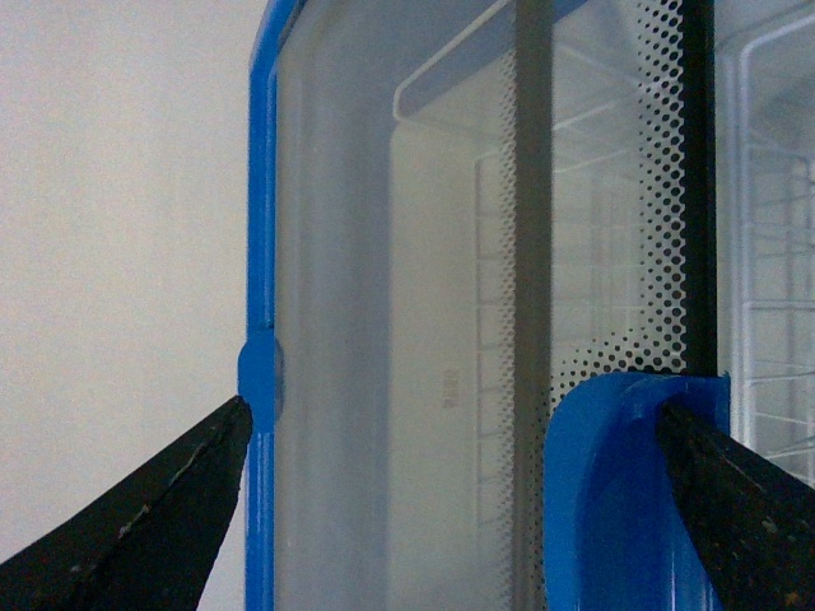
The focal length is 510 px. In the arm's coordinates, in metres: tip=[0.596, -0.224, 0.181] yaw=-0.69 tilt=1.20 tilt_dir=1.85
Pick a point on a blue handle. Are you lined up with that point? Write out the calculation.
Blue handle: pixel (616, 495)
Going straight down, the gripper lands at: (543, 413)
Gap right in the picture ≈ 0.019 m
Gap up in the picture ≈ -0.013 m
Picture right, in the arm's axes = (cos(yaw), sin(yaw)) = (cos(-0.69), sin(-0.69)) = (0.771, -0.637)
Picture up, in the arm's axes = (-sin(yaw), cos(yaw)) = (0.637, 0.771)
Move = gap right × picture right + gap up × picture up = 0.019 × (0.771, -0.637) + (-0.013) × (0.637, 0.771) = (0.006, -0.022) m
Target = tip + move = (0.596, -0.224) + (0.006, -0.022) = (0.602, -0.246) m
Distance to move = √(0.006² + (-0.022)²) = 0.023 m
Lined up (within 0.02 m)? 0.023 ≥ 0.02, so no
